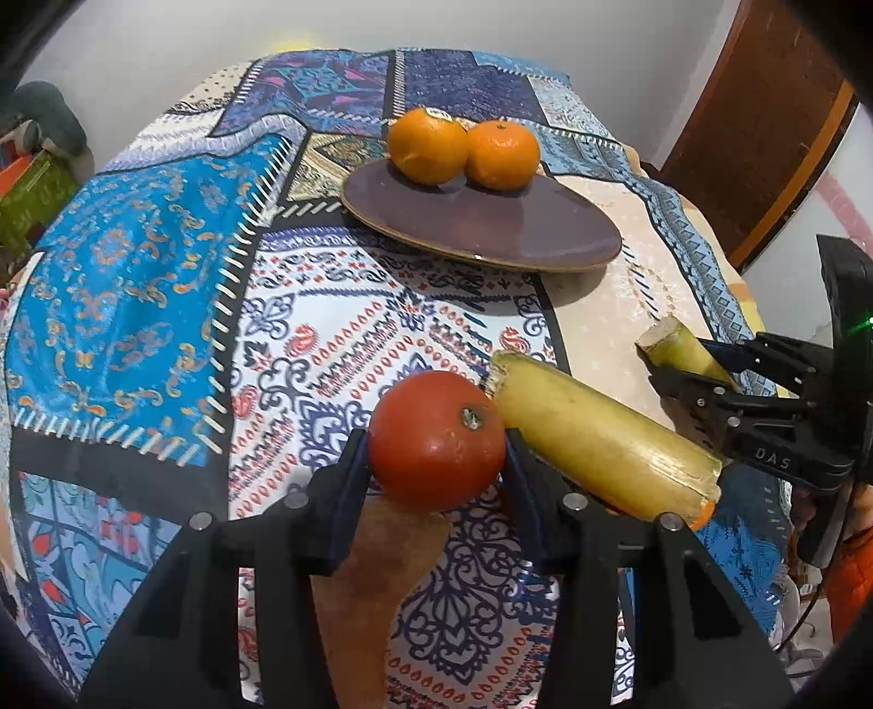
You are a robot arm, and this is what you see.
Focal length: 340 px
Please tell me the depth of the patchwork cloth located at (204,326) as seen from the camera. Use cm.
The patchwork cloth located at (204,326) sits about 14.8 centimetres away.

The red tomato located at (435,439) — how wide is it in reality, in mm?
43 millimetres wide.

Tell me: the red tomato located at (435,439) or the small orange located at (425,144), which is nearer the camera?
The red tomato.

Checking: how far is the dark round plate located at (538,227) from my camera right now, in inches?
8.7 inches or so.

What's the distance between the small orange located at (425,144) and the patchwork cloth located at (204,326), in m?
About 0.181 metres.

